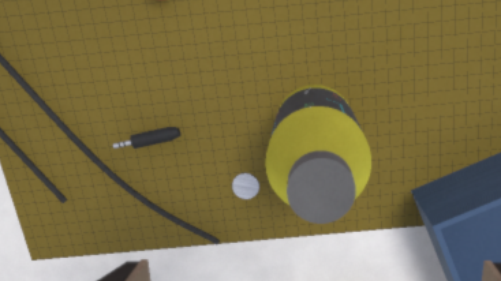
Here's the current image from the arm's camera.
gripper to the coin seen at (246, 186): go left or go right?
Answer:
left
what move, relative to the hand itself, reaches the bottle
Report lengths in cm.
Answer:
right by 0 centimeters, up by 1 centimeter, forward by 10 centimeters
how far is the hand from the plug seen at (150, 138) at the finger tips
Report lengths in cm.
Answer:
roughly 25 centimeters
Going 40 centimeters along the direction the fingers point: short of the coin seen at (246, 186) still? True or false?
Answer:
false
